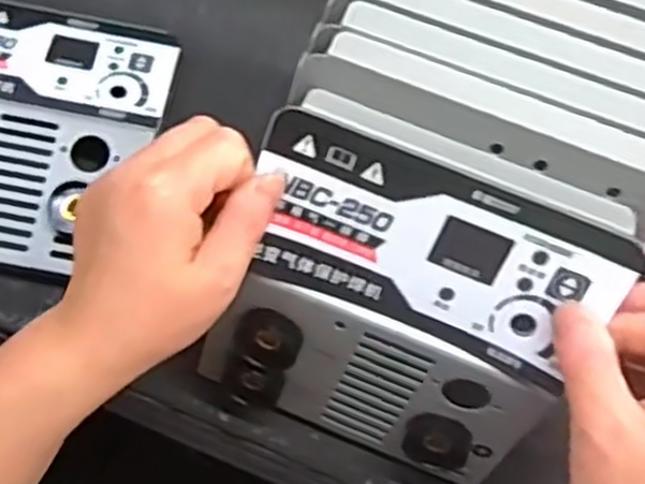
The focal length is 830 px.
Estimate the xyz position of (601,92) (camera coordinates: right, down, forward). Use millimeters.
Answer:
(109, -58, 342)

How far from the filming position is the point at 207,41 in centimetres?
53.8

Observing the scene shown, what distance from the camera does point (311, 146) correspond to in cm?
33.7

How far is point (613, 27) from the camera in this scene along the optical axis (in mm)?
360

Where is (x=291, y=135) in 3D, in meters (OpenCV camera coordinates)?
(-0.013, -0.042, 0.336)

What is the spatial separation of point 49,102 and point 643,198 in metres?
0.316

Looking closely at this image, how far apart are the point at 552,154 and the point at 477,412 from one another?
0.408ft

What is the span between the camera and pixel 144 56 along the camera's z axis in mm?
494

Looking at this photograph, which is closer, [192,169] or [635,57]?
[192,169]

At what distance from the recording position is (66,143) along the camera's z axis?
0.455 metres

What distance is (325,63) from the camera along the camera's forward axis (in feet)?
1.094

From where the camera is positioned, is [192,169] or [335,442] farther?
[335,442]

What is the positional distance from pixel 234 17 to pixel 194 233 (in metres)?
0.268

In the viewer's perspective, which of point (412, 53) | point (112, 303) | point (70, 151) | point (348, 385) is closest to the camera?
point (112, 303)

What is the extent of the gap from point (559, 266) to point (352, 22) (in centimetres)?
12.7

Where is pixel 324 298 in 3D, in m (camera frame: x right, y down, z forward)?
(0.001, 0.025, 0.367)

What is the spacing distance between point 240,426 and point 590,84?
0.770 ft

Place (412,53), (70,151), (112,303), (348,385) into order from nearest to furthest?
(112,303), (412,53), (348,385), (70,151)

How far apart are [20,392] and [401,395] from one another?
17.7cm

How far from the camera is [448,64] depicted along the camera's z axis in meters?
0.342

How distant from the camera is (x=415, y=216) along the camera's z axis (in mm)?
342

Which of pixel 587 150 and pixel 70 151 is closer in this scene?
pixel 587 150

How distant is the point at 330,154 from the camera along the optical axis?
1.106 ft
